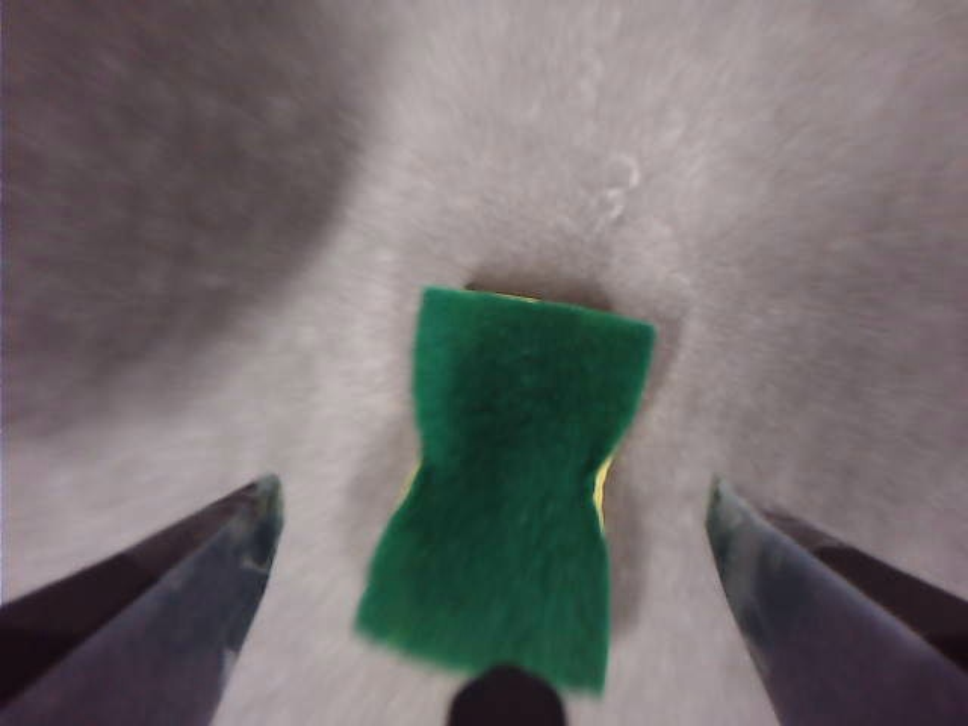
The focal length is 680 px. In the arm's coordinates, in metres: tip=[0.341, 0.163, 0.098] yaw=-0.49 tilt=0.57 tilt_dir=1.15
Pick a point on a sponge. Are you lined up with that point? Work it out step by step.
Sponge: at (489, 567)
Where the gripper would land: (502, 494)
Gap right in the picture: about -0.004 m
Gap up in the picture: about -0.019 m
Picture right, in the arm's axes = (cos(yaw), sin(yaw)) = (cos(-0.49), sin(-0.49)) = (0.882, -0.471)
Picture up, in the arm's axes = (-sin(yaw), cos(yaw)) = (0.471, 0.882)
Move = gap right * picture right + gap up * picture up = -0.004 * (0.882, -0.471) + (-0.019) * (0.471, 0.882) = (-0.012, -0.015) m
Goal = tip + move = (0.341, 0.163) + (-0.012, -0.015) = (0.329, 0.148) m
Distance to move = sqrt((-0.012)^2 + (-0.015)^2) = 0.019 m
Lined up (within 0.02 m)? 0.019 < 0.02, so yes
